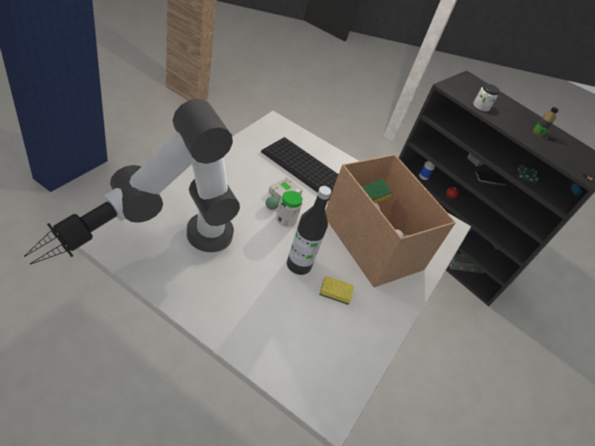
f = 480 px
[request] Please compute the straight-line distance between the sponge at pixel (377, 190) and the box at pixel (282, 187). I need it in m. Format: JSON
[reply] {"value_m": 0.32}
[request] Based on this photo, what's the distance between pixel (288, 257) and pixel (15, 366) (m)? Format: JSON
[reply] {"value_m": 1.29}
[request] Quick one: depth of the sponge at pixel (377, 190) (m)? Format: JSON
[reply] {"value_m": 1.41}
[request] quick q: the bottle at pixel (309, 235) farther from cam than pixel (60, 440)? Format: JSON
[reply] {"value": false}
